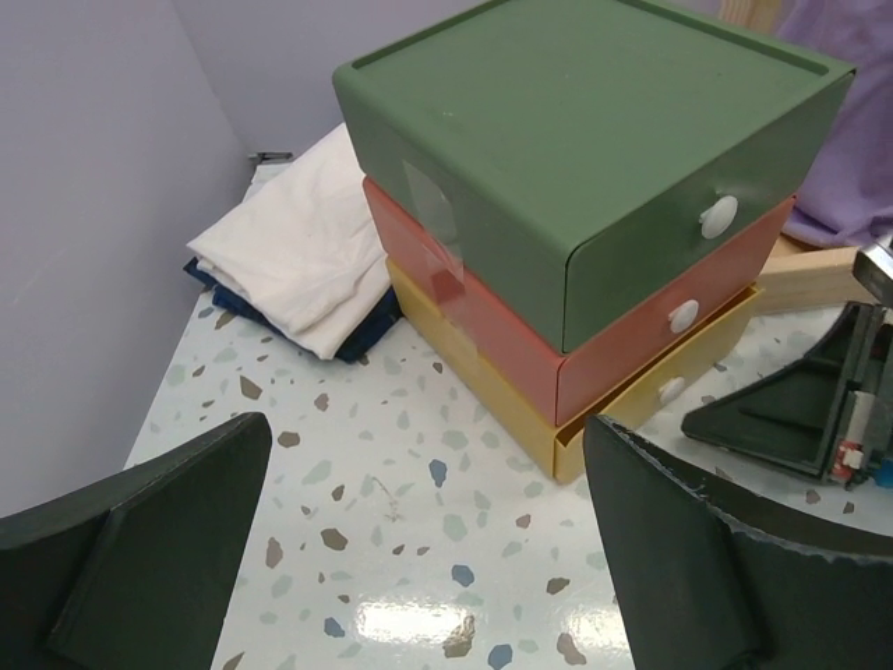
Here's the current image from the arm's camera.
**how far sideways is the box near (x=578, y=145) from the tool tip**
right by 64 mm

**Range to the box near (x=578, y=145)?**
about 244 mm

